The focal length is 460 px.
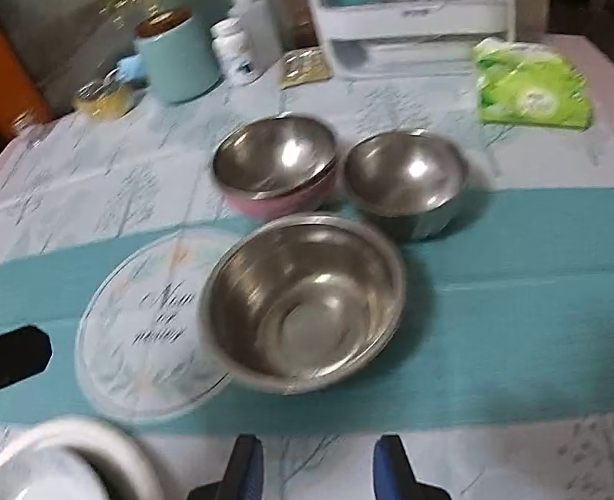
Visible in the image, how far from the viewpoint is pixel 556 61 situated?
0.427m

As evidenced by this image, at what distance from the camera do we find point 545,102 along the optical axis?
1.451ft

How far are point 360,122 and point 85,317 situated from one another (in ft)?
1.230

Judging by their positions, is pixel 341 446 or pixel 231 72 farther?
pixel 231 72

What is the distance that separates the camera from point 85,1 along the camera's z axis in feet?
2.213

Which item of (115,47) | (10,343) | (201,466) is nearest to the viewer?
(10,343)

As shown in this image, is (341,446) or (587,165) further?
(587,165)

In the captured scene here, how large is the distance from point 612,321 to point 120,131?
27.45 inches

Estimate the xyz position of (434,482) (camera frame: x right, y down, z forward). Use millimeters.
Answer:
(83, 148, 261)

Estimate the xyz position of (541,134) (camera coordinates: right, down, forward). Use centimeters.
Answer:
(25.9, -13.9, 45.9)

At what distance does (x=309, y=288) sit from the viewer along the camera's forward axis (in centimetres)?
37.9

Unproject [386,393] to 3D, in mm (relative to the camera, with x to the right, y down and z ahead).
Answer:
(56, 101, 311)

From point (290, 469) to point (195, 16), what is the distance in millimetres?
623

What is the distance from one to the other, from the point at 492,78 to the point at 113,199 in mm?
474

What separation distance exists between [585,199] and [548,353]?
17.9cm

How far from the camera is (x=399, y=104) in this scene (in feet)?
1.774

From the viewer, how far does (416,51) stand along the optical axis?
54.8cm

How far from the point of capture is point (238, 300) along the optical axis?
0.360 m

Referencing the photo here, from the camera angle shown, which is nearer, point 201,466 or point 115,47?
point 201,466

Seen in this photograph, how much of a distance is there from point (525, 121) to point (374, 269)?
283mm

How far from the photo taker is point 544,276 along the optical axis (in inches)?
13.49

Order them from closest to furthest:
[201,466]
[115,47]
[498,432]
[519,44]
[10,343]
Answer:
[10,343], [498,432], [201,466], [519,44], [115,47]

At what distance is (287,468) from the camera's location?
29.0 cm
